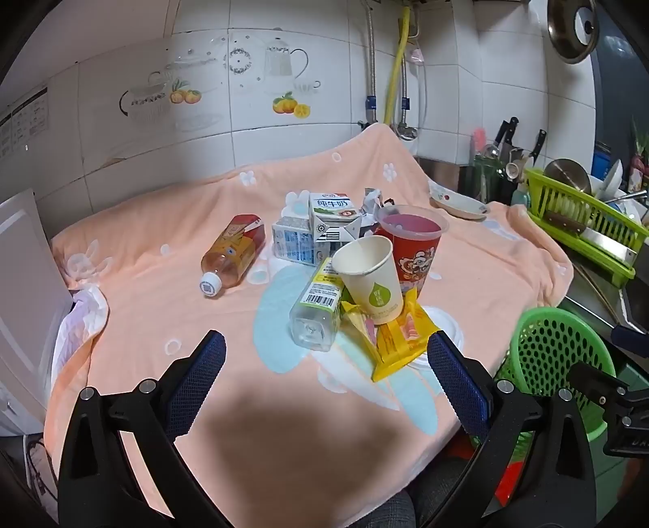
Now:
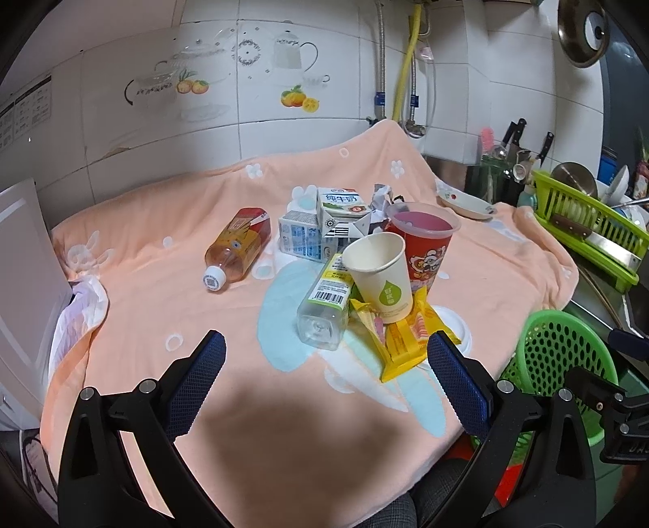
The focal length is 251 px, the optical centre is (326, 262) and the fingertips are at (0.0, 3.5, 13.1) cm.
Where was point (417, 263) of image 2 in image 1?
[407, 265]
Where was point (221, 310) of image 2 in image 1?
[218, 315]
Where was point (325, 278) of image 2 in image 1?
[317, 282]
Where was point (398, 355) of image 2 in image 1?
[388, 356]
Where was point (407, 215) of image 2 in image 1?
[396, 218]
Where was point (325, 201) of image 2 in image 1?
[316, 207]
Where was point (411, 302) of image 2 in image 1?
[401, 303]
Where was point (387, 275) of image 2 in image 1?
[375, 277]
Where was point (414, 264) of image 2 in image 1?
[403, 265]
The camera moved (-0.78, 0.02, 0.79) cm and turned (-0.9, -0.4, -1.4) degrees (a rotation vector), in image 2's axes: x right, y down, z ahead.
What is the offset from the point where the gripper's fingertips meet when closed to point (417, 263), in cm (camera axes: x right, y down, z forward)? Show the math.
Match in image 1: (407, 265)
Lens distortion: small
Corrected for the turn = (407, 265) rotated by (0.9, 0.4, 1.4) degrees = (409, 263)
Parallax in x = 409 - 417 = -8 px, too small to triangulate
Depth ~ 27.5 cm
Right of the camera ~ 10.5 cm
Down from the camera ~ 0.1 cm
Offset = (right, down, depth) - fingertips = (10.5, 0.1, 27.5) - (0.0, 3.5, 13.1) = (10.5, -3.4, 14.4) cm
Would closing now pinch that exact spot? no
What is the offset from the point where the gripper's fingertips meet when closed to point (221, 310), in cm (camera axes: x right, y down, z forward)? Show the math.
Match in image 1: (218, 315)
Lens distortion: small
Corrected for the turn = (218, 315) rotated by (0.9, 0.4, 1.4) degrees = (219, 308)
Parallax in x = 219 - 221 = -2 px, too small to triangulate
Depth ~ 30.0 cm
Right of the camera ~ -13.5 cm
Down from the camera ~ 6.2 cm
Offset = (right, down, depth) - fingertips = (-13.5, 6.2, 30.0) - (0.0, 3.5, 13.1) = (-13.5, 2.7, 16.9) cm
Would closing now pinch that exact spot? no
